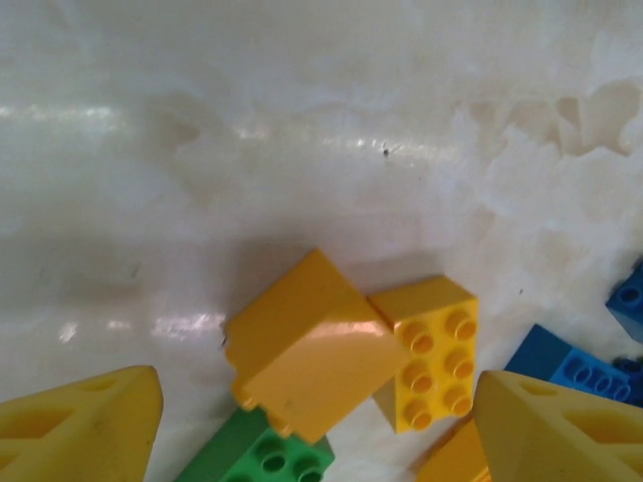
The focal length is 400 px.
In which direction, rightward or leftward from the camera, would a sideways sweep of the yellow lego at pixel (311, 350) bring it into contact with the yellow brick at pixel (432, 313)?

Rightward

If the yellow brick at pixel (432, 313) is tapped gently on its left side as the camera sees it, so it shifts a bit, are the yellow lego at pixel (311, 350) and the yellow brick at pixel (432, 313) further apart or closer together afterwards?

Further apart

